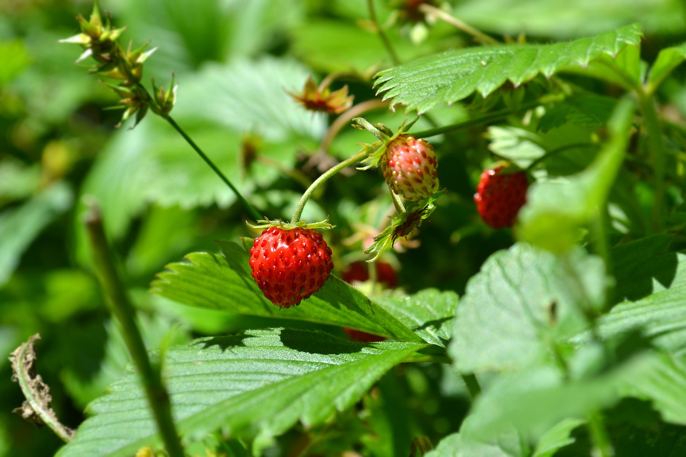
how long is the green calyx at 291,224 actually, not in the image
Tell me briefly.
About 0.013 metres.
Looking at the thin green stem at 189,141, how wide is it? Tell me briefly.
Somewhere near 0.001 metres.
Not the length, the width: how wide is the ripe red strawberry at 290,264? Tell me briefly.
I'd put it at 0.012 metres.
How wide must the gripper open to fit around the hairy stem at 656,157? Tell me briefly.
0.002 metres or so.
